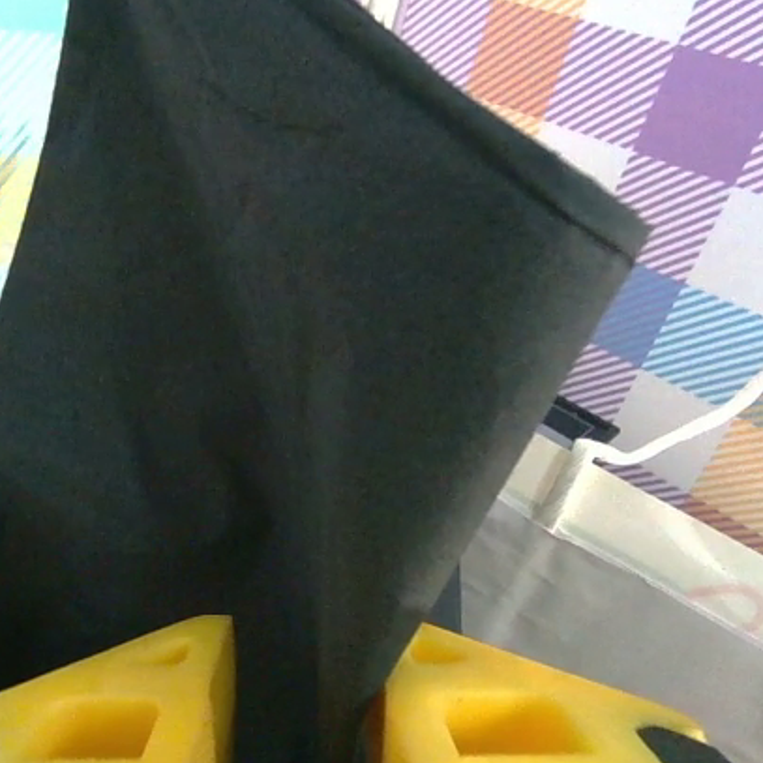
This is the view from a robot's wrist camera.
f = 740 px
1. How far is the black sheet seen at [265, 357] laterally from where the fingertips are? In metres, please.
0.004 m left
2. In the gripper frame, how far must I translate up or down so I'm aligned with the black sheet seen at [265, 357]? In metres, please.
0.039 m up
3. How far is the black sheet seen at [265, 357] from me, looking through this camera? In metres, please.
0.079 m
